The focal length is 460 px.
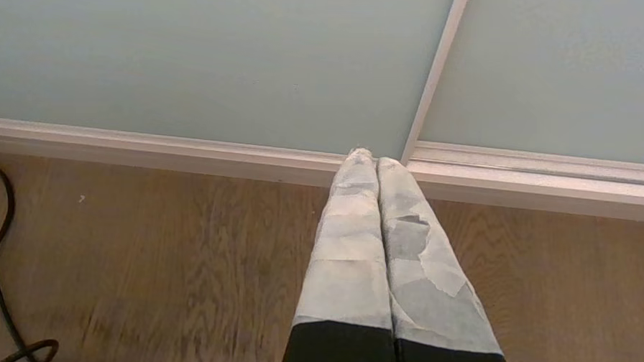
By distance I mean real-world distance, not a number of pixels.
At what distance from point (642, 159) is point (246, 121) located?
0.611 metres

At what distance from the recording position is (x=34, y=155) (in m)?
0.833

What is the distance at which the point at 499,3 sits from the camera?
45.6cm

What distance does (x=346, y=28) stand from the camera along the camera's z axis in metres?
0.502

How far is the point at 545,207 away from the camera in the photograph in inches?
31.98

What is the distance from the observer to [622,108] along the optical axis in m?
0.594

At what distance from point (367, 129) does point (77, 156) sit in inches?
20.59

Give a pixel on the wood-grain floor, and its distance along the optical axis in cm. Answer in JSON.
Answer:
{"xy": [154, 279], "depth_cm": 74.2}

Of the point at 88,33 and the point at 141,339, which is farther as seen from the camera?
the point at 141,339

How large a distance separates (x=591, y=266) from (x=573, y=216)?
94 mm

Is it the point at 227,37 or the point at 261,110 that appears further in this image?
the point at 261,110

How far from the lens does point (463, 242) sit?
2.577ft

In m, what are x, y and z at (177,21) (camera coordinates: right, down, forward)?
(-0.160, -0.177, 0.521)

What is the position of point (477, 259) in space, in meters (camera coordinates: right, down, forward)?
(0.265, 0.134, 0.774)

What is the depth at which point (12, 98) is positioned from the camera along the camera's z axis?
0.707m

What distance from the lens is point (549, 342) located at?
71.5cm

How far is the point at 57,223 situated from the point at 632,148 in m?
0.923

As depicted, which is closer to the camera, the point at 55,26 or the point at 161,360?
the point at 55,26
